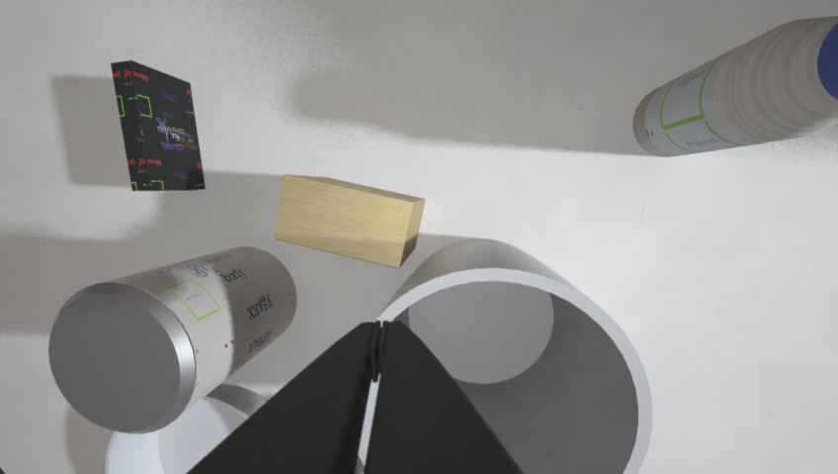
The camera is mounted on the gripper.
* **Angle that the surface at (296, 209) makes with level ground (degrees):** 0
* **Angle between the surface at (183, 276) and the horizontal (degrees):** 90
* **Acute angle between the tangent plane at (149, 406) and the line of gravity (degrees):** 90
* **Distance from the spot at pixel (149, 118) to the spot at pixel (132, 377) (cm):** 15.0
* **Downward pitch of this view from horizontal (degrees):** 80
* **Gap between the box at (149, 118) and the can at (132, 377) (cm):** 4.7
